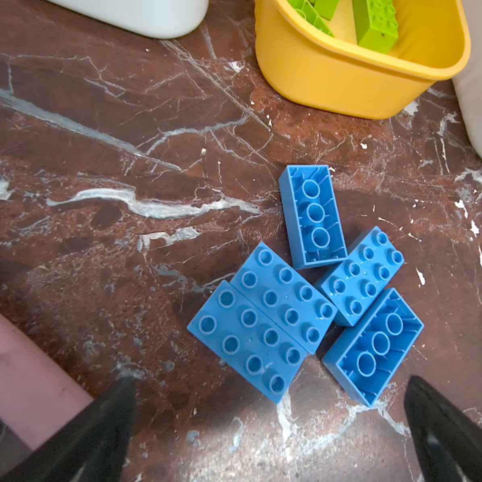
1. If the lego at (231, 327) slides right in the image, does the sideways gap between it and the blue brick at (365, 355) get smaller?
Yes
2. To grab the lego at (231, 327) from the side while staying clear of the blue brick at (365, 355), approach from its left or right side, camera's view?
Left
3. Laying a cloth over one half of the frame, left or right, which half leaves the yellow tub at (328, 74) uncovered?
Left
